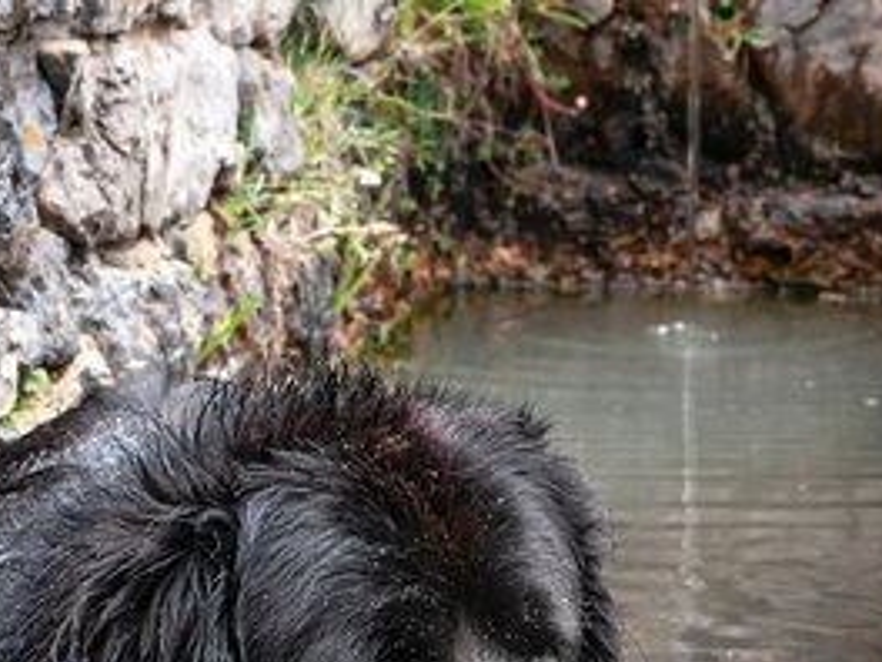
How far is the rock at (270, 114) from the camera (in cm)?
693.9
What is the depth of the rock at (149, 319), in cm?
596.5
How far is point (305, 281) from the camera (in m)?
7.047
